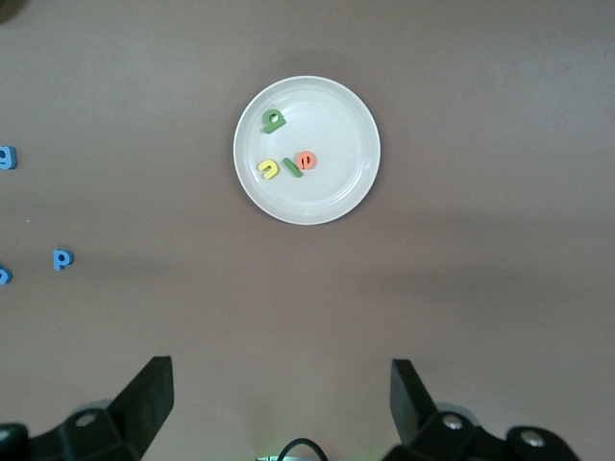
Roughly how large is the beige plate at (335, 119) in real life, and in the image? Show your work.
True size ≈ 19.9 cm
Edges: (306, 76), (306, 225)
Size in the image = 225 − 76 = 149 px
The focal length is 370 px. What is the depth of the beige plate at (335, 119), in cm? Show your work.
Distance = focal length × true size ÷ size in the image = 370 × 19.9 ÷ 149 = 49.4 cm
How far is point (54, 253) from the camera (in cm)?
57.2
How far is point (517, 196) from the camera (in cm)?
53.0
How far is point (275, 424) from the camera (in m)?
0.64
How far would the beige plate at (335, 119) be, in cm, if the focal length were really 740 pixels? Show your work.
Distance = focal length × true size ÷ size in the image = 740 × 19.9 ÷ 149 = 98.8 cm
